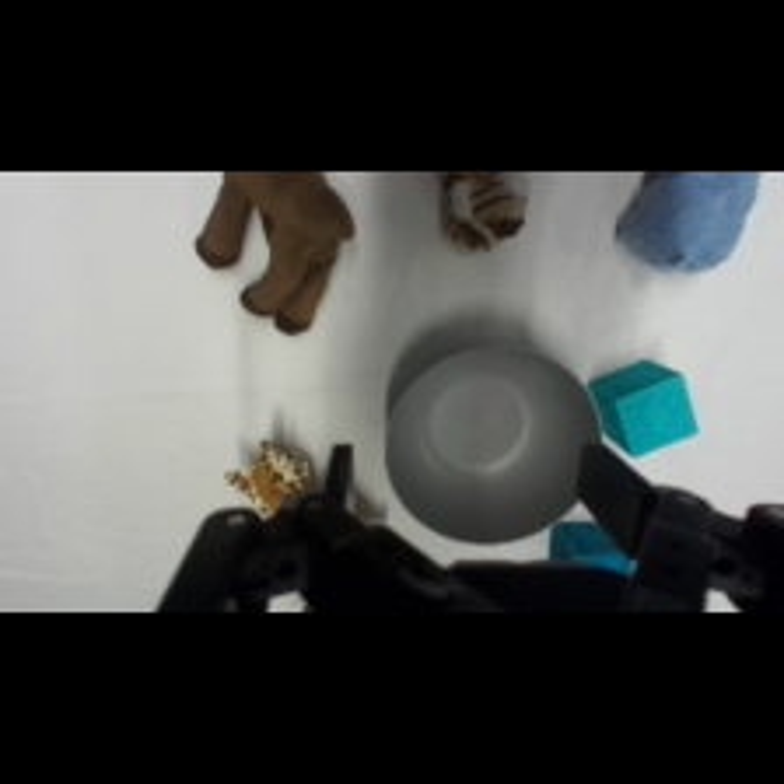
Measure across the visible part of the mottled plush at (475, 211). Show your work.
Physical size ≈ 5.7 cm
Endpoints: (442, 211), (523, 211)
Apparent size = 523 - 442 = 81 px
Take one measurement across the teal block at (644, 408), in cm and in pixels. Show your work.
Physical size ≈ 7.2 cm
Endpoints: (630, 365), (656, 444)
Apparent size = sqrt((656 - 630)^2 + (444 - 365)^2) = 83 px
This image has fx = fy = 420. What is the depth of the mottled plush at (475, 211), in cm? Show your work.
Depth = focal length * physical size / apparent size = 420 * 5.7 / 81 = 29.6 cm
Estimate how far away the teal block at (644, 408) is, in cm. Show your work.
Depth = focal length * physical size / apparent size = 420 * 7.2 / 83 = 36.4 cm
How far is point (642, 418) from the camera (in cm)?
34.6
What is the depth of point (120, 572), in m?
0.45
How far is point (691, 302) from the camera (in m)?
0.37
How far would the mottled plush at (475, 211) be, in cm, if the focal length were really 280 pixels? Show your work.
Depth = focal length * physical size / apparent size = 280 * 5.7 / 81 = 19.7 cm
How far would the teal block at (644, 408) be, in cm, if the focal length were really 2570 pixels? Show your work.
Depth = focal length * physical size / apparent size = 2570 * 7.2 / 83 = 222.9 cm
